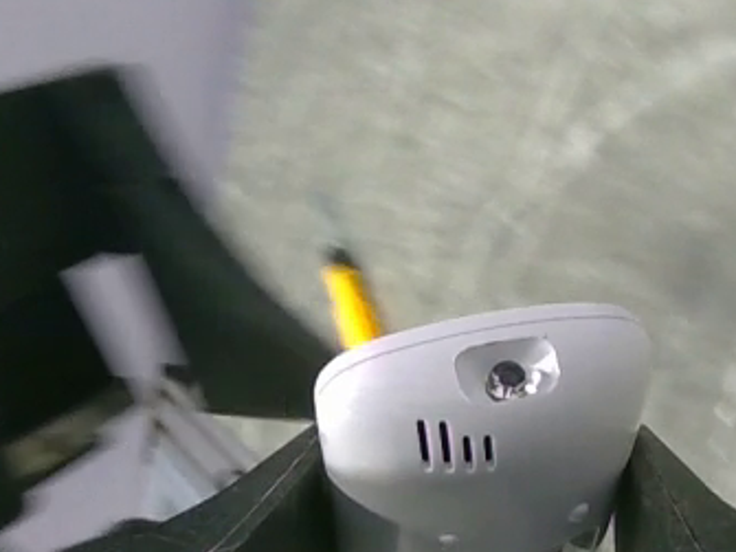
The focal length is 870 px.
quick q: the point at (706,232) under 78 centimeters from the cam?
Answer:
Yes.
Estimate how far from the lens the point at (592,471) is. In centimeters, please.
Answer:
Looks like 11.6 centimeters.
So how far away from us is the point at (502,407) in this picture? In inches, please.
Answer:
The depth is 4.3 inches.
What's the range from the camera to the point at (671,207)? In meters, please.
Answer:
I'd estimate 0.348 meters.
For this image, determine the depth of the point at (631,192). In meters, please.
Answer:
The point at (631,192) sits about 0.366 meters away.
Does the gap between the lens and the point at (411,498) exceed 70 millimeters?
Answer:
Yes.
